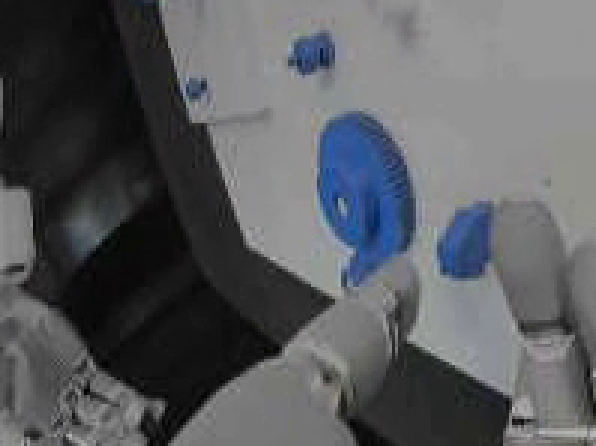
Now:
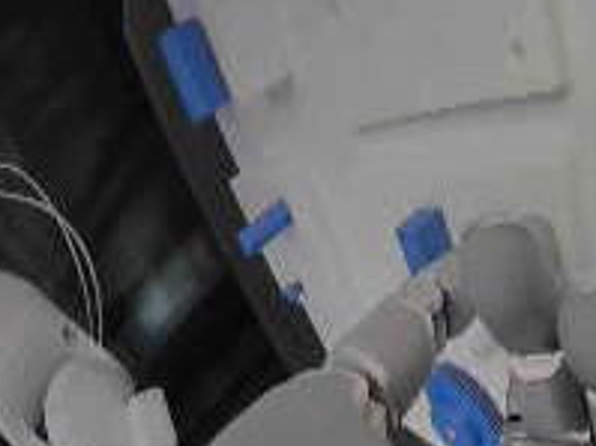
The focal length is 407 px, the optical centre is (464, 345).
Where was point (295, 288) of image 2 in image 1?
[198, 86]
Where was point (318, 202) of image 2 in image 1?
out of view
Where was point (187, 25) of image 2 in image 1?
out of view
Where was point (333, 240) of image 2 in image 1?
out of view
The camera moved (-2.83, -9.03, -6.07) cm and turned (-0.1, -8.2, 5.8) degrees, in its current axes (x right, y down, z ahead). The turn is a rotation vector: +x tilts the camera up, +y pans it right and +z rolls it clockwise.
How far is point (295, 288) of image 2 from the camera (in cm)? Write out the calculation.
Match in image 1: (198, 86)
Lens distortion: too large to triangulate
Depth by eye: about 31.4 cm
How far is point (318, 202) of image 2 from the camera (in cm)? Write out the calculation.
Match in image 1: out of view, so can't triangulate
Depth by eye: about 23.7 cm
